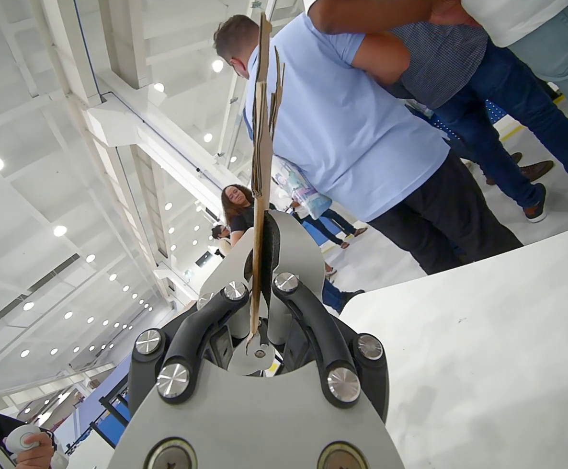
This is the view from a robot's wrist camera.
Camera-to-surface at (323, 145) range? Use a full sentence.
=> The camera sees the surface at (323, 145) at a depth of 75.7 cm.
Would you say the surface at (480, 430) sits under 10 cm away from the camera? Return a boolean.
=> False
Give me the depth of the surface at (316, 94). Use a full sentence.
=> The camera's distance to the surface at (316, 94) comes out to 67.8 cm.
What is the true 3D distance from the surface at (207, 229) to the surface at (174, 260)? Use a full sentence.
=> In the real scene, the surface at (207, 229) and the surface at (174, 260) are separated by 115.6 cm, point to point.
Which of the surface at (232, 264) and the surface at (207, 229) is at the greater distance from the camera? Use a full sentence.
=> As for the surface at (232, 264) and the surface at (207, 229), the farther away is the surface at (207, 229).
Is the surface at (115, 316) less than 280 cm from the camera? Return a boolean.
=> False
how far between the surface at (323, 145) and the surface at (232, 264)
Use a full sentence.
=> The surface at (232, 264) lies at a distance from the surface at (323, 145) of about 73.8 cm.
